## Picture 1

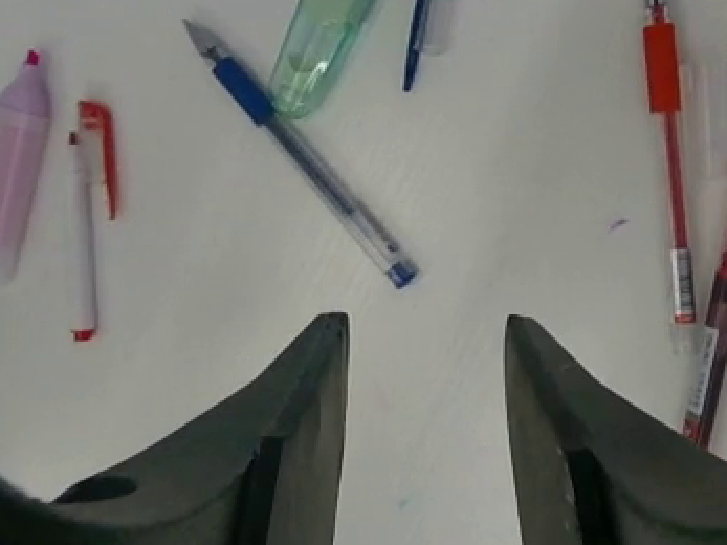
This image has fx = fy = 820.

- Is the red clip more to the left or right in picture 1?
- left
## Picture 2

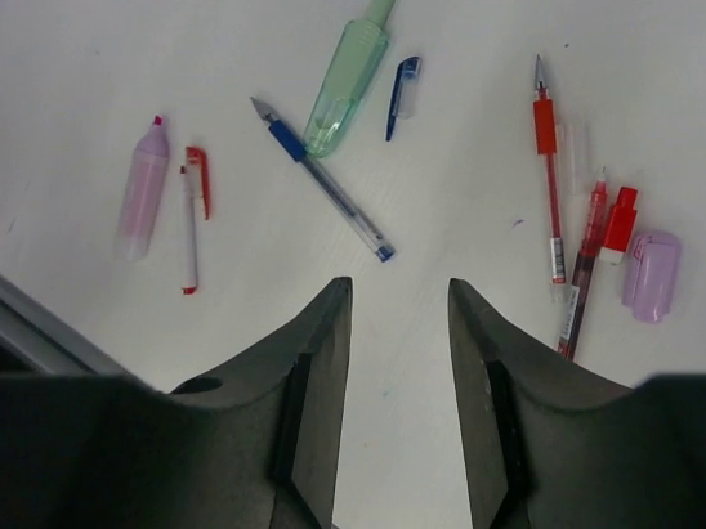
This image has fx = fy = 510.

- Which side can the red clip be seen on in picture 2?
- left
